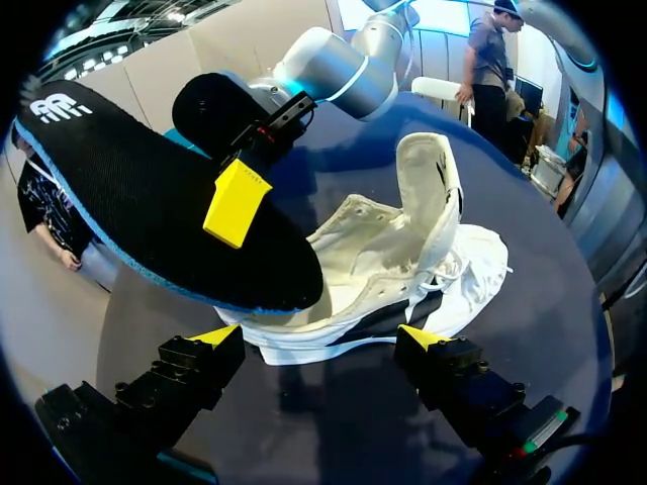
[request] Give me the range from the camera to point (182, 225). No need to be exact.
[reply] Somewhere near 7 cm.
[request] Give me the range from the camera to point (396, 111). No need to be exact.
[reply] Somewhere near 55 cm.
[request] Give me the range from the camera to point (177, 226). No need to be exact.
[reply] Somewhere near 7 cm.
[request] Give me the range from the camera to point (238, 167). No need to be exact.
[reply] Somewhere near 10 cm.
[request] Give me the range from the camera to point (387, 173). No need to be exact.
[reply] Somewhere near 35 cm.
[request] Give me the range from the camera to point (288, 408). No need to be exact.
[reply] Somewhere near 16 cm.
